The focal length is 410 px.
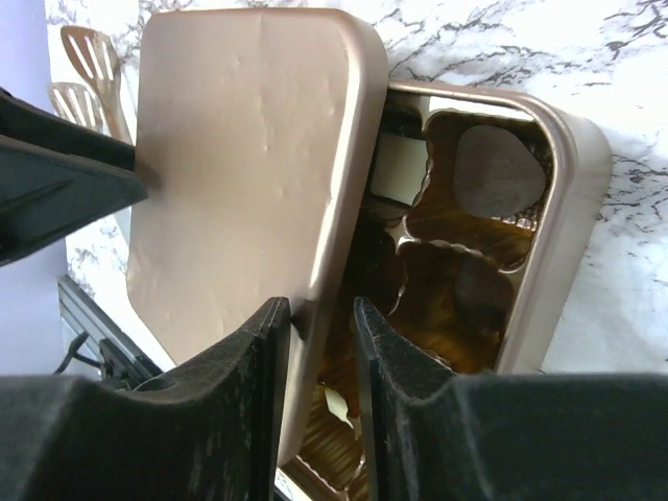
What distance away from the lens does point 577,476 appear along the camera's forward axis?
0.092 feet

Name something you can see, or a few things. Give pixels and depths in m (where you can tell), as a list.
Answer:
- square gold tin (579,219)
- chocolate (496,167): 0.141 m

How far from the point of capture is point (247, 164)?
16.6 centimetres

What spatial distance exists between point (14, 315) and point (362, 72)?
2.421 ft

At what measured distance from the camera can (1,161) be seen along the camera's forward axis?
188 millimetres

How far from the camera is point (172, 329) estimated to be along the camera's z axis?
22.3 centimetres

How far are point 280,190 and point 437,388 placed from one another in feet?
0.342

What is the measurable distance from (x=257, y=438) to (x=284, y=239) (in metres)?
0.081

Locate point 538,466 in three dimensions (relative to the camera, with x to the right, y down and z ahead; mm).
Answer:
(14, 15, 29)

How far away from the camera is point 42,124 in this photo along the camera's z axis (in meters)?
0.237

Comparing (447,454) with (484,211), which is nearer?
(447,454)

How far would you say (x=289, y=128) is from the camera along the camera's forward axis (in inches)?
5.79

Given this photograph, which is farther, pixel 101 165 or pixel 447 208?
pixel 101 165

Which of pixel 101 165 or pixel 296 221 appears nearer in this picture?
pixel 296 221

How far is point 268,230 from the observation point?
0.525 ft

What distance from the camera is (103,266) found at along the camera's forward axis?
50.6cm

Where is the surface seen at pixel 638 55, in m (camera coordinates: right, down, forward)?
(0.098, -0.064, 0.131)

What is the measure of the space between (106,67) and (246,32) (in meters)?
0.298
